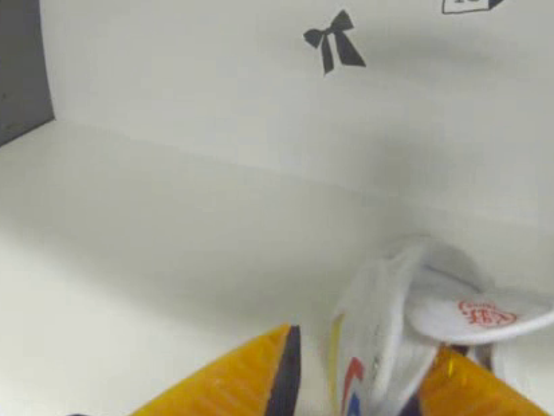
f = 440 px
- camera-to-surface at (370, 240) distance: 11.2 in
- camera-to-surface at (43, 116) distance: 13.8 in
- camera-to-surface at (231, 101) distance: 12.2 in
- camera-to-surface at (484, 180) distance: 11.8 in
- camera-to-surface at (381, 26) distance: 9.4 in
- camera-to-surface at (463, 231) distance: 12.0 in
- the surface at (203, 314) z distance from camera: 8.4 in
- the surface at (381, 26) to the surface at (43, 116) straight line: 12.1 in
